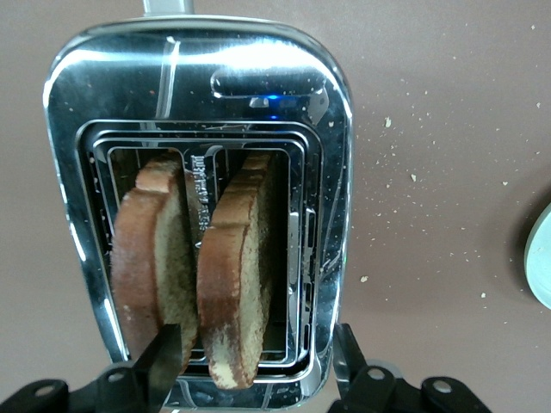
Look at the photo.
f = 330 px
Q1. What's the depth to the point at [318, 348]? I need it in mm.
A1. 212 mm

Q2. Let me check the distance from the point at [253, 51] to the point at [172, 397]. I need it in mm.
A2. 225 mm

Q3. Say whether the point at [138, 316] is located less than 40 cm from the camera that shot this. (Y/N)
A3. Y

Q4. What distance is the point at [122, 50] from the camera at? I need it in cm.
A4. 14.3 cm

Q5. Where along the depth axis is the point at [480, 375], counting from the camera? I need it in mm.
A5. 465 mm

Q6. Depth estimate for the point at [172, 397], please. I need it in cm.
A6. 22.9 cm

